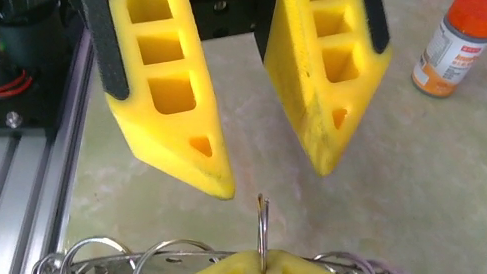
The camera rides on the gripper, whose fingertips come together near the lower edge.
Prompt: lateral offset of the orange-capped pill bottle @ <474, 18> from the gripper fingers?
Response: right: 8.3 in

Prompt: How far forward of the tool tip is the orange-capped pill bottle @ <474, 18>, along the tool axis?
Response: 12.3 in

